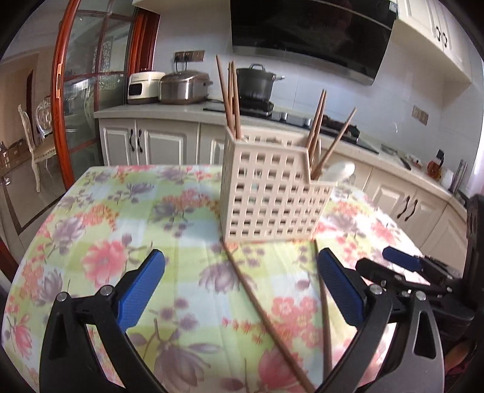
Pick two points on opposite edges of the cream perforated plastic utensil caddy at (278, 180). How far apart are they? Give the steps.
Real span ≈ 16.1 cm
Edge pixels: (276, 239), (280, 130)
Apparent span = sqrt((280 - 276)^2 + (239 - 130)^2) = 109 px
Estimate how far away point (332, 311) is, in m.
0.18
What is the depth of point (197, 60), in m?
1.05
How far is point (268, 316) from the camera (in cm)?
17.5
